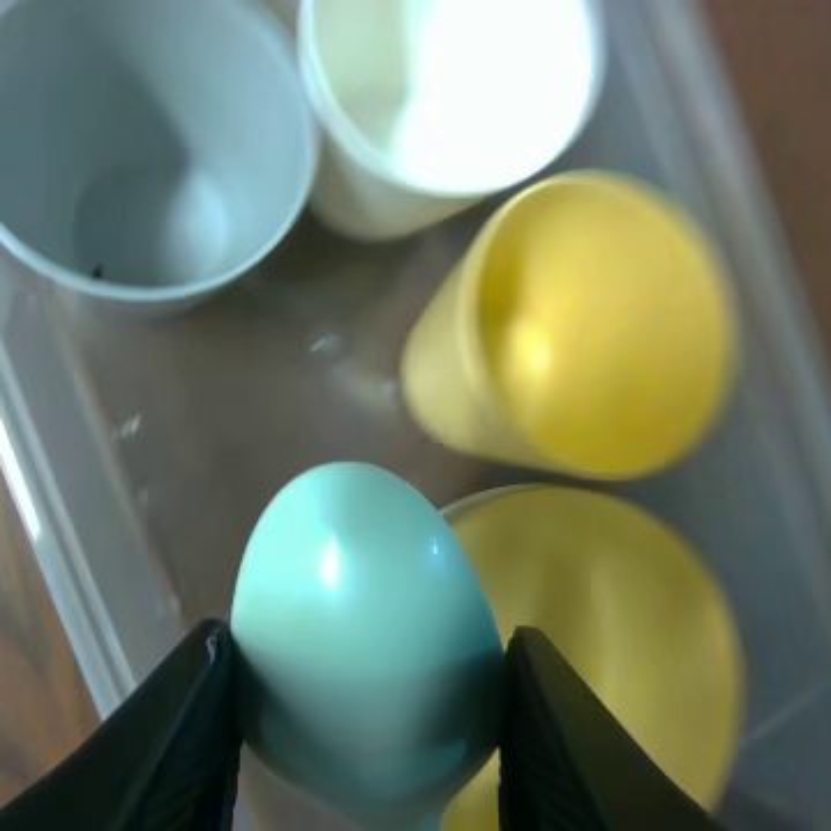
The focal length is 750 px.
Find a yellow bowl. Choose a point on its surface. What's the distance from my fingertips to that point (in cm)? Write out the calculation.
Where the fingertips would meet: at (361, 687), depth ≈ 9.5 cm
Yellow bowl: at (592, 575), depth ≈ 22.6 cm
Ahead = object depth − fingertip depth = 22.6 − 9.5 = 13.1 cm
Right of the fingertips ≈ 7.0 cm
Down from the fingertips ≈ 1.5 cm
Total distance = √(ahead² + right² + down²) = √(13.1² + 7.0² + 1.5²) = 14.9 cm
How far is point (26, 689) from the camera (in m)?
0.23
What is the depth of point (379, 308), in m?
0.26
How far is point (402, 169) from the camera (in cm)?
18.1
